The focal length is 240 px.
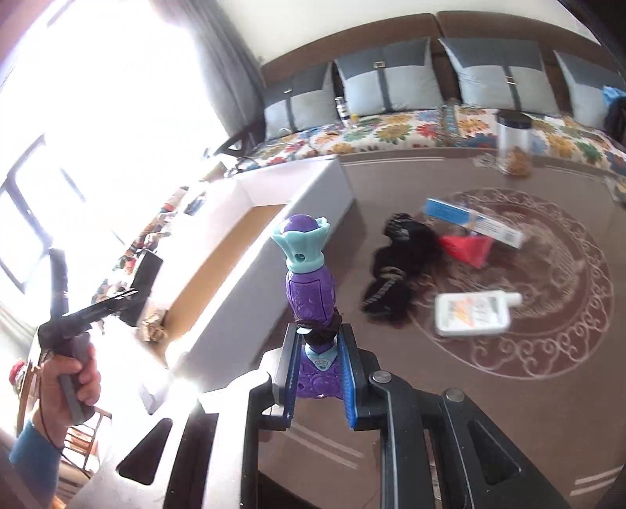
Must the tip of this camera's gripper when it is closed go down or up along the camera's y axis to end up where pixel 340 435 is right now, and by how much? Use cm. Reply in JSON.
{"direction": "down", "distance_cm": 13.5}

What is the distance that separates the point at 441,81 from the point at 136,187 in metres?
2.331

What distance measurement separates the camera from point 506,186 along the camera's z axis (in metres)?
0.327

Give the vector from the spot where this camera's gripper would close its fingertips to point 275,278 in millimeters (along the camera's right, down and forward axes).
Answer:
(-58, -24, 194)

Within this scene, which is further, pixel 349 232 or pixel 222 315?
pixel 349 232

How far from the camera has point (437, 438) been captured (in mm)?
57

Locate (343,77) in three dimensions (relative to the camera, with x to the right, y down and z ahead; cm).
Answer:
(15.1, -110.9, 106.9)

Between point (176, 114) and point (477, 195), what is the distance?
6.893ft

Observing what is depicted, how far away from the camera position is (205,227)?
0.527m

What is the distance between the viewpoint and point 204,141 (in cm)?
167.2

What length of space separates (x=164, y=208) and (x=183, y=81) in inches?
45.92

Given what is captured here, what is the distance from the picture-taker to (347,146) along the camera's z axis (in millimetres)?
887

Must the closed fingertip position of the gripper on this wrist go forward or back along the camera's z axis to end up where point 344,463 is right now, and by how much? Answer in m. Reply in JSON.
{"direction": "forward", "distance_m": 0.052}

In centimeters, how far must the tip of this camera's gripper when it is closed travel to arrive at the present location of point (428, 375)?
15.8

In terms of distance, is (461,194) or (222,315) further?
(461,194)

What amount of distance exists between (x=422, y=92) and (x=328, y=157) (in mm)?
953

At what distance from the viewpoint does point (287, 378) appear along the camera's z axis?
82 mm

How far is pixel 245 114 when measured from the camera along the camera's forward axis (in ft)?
4.905

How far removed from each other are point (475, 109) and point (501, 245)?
3.292ft

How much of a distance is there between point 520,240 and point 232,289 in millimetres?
364

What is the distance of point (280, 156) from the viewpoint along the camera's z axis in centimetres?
112.1

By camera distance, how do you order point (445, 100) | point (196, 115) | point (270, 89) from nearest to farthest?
point (445, 100) < point (270, 89) < point (196, 115)

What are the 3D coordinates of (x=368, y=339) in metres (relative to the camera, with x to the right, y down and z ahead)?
(0.060, 0.082, 0.268)

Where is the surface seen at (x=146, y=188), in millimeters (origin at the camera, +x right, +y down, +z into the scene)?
(-1470, -693, 1614)

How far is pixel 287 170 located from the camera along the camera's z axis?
1.558 ft

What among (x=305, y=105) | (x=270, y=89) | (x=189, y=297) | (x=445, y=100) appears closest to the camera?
(x=189, y=297)

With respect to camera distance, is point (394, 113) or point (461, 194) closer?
point (461, 194)
